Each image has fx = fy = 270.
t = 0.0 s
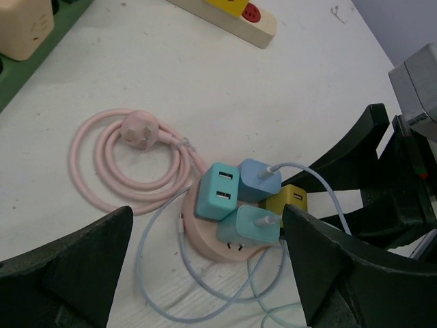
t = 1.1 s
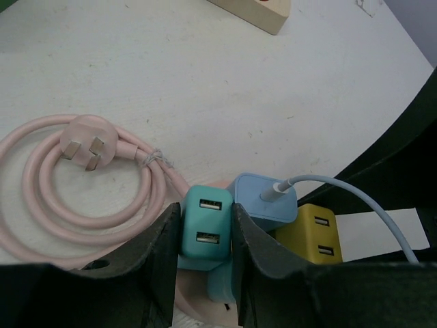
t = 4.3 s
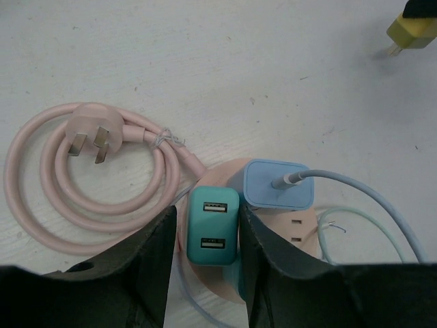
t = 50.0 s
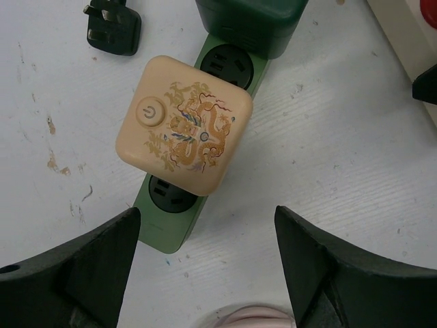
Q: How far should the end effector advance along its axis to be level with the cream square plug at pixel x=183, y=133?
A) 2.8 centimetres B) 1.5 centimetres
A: B)
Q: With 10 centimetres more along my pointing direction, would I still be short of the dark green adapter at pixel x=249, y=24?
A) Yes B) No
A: B)
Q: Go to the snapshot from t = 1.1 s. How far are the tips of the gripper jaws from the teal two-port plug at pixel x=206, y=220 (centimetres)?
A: 1.1 centimetres.
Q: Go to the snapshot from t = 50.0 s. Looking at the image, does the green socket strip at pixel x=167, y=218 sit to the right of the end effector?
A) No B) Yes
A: A)
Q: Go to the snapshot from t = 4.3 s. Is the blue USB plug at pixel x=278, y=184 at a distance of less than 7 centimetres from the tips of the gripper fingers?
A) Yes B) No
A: A)
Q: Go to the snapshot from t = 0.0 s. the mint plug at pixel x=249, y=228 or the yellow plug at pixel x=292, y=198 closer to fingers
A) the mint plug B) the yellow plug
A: A)
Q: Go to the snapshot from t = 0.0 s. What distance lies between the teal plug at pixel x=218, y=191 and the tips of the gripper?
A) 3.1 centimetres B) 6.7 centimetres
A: B)
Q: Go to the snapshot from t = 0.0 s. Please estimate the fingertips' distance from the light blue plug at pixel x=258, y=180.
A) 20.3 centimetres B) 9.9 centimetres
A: B)
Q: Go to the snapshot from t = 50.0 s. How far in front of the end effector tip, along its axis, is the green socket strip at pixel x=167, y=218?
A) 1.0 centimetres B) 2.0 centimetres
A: B)
